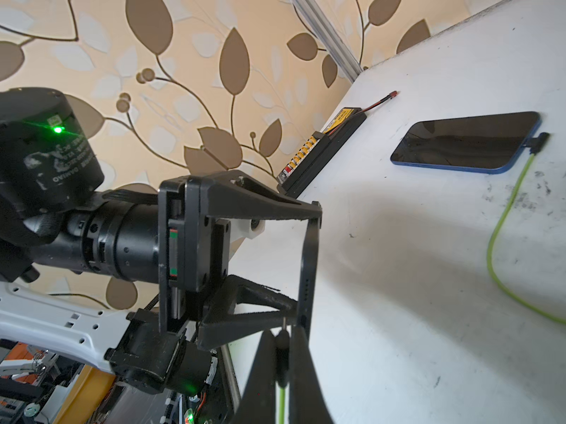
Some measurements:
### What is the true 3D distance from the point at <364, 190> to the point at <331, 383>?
I get 9.9 inches.

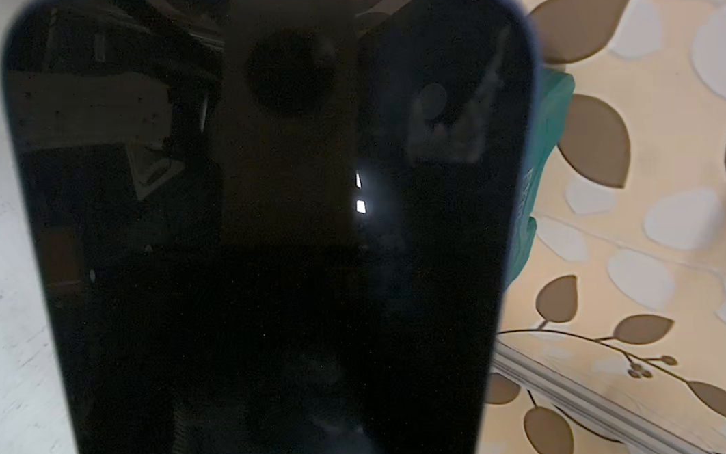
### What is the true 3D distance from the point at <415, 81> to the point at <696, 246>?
I get 23.8 inches.

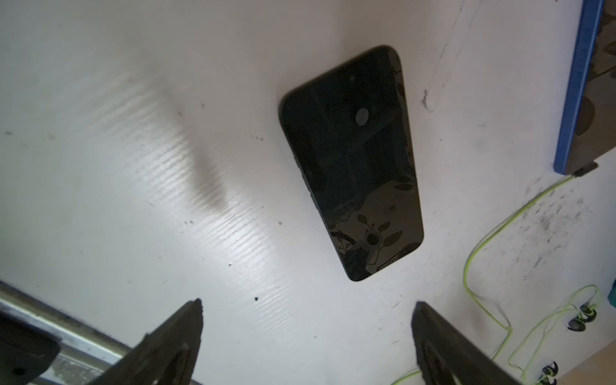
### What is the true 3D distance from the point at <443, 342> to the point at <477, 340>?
I get 13.2 inches.

